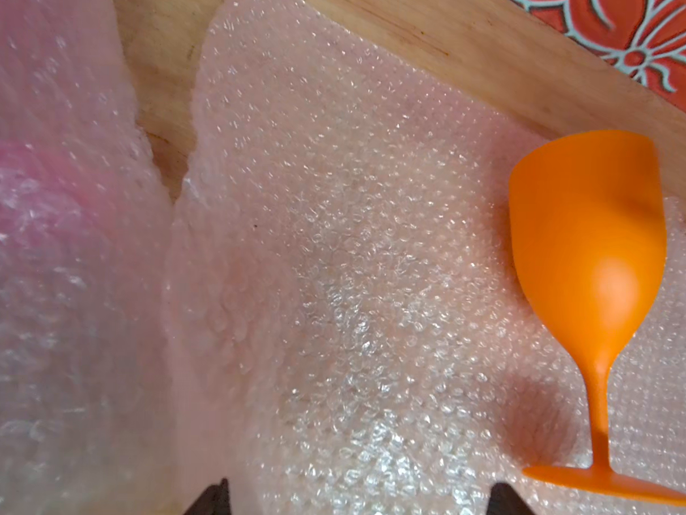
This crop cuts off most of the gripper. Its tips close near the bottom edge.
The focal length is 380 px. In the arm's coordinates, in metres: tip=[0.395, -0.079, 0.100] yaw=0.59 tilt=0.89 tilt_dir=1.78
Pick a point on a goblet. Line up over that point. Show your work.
Goblet: pixel (588, 251)
Spot straight below the gripper: (282, 474)
Gap right in the picture ~ 0.139 m
Gap up in the picture ~ 0.098 m
Picture right, in the arm's axes = (cos(yaw), sin(yaw)) = (cos(0.59), sin(0.59)) = (0.831, 0.556)
Picture up, in the arm's axes = (-sin(yaw), cos(yaw)) = (-0.556, 0.831)
Move = gap right * picture right + gap up * picture up = 0.139 * (0.831, 0.556) + 0.098 * (-0.556, 0.831) = (0.061, 0.159) m
New position = tip + move = (0.395, -0.079) + (0.061, 0.159) = (0.456, 0.080) m
Distance to move = sqrt(0.061**2 + 0.159**2) = 0.170 m
Lined up to begin with (within 0.02 m)? 0.170 >= 0.02, so no
